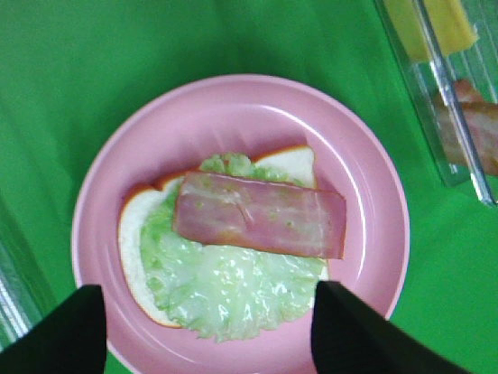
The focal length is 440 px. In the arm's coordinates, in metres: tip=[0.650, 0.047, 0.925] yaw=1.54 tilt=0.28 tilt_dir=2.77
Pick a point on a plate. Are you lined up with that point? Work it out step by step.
Plate: at (254, 115)
Going straight down, the gripper lands at: (178, 223)
Error right in the picture ≈ 0.049 m
Error up in the picture ≈ 0.067 m
Picture right, in the arm's axes = (cos(yaw), sin(yaw)) = (cos(1.54), sin(1.54)) = (0.031, 1.000)
Picture up, in the arm's axes = (-sin(yaw), cos(yaw)) = (-1.000, 0.031)
Move = error right * picture right + error up * picture up = 0.049 * (0.031, 1.000) + 0.067 * (-1.000, 0.031) = (-0.065, 0.051) m
New position = tip + move = (0.650, 0.047) + (-0.065, 0.051) = (0.585, 0.098) m
Length of the move = sqrt((-0.065)^2 + 0.051^2) = 0.083 m
Lined up (within 0.02 m)? 0.083 >= 0.02, so no
